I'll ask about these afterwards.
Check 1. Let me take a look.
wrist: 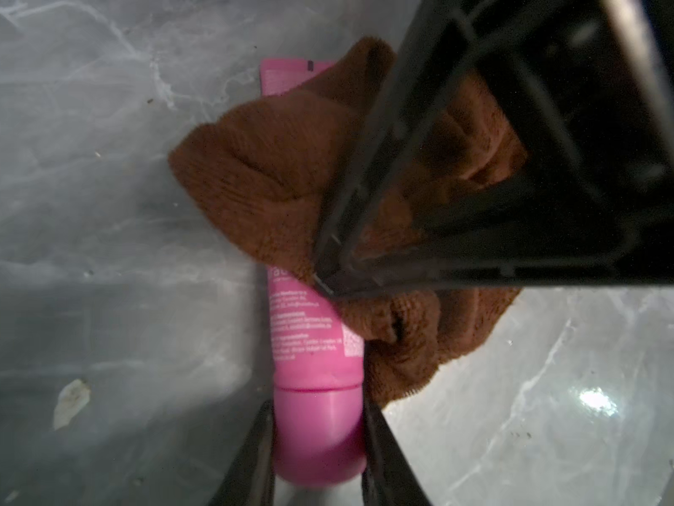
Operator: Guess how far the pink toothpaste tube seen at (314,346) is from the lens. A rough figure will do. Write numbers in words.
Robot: eighty-five millimetres
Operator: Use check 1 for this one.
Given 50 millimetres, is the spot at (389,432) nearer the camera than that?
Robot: no
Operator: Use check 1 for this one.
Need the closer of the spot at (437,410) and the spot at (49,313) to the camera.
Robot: the spot at (49,313)
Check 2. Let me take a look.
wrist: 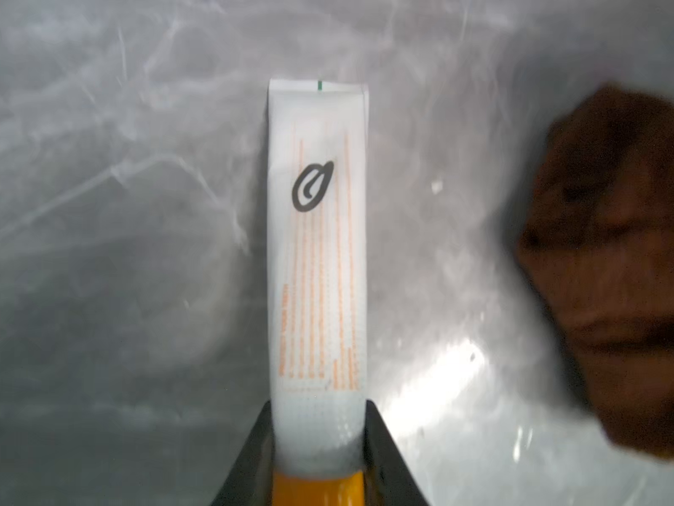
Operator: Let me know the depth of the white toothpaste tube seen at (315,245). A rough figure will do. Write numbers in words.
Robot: ninety-two millimetres
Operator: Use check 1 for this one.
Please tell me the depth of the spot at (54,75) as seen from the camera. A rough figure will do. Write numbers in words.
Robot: one hundred four millimetres
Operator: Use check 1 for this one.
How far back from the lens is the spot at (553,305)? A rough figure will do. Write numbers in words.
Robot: one hundred forty-one millimetres
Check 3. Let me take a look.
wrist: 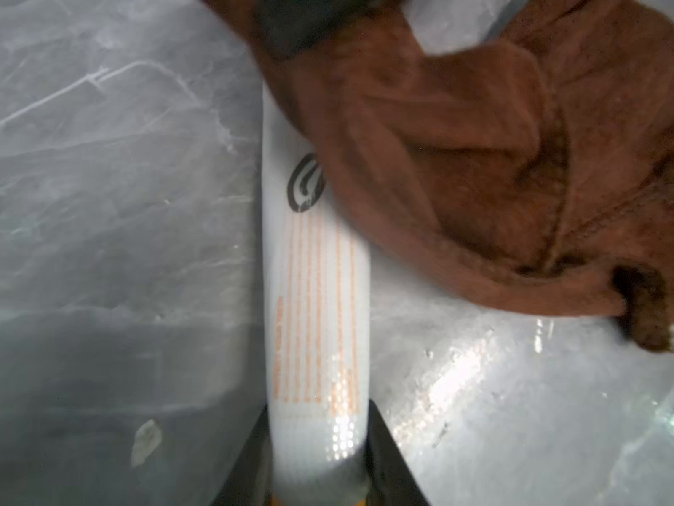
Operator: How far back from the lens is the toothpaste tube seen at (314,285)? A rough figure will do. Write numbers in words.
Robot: eighty-five millimetres
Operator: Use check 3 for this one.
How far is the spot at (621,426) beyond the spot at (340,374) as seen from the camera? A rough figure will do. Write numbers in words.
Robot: thirty millimetres
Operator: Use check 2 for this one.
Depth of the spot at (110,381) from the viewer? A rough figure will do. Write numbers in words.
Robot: one hundred twelve millimetres
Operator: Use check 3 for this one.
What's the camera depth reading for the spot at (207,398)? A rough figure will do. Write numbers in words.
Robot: ninety-five millimetres
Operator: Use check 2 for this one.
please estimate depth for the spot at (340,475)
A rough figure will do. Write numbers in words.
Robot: seventy-four millimetres
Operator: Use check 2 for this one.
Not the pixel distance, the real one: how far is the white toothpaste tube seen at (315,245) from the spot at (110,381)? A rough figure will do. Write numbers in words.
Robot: one hundred one millimetres
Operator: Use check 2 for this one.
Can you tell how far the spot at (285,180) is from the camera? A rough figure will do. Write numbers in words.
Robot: one hundred one millimetres
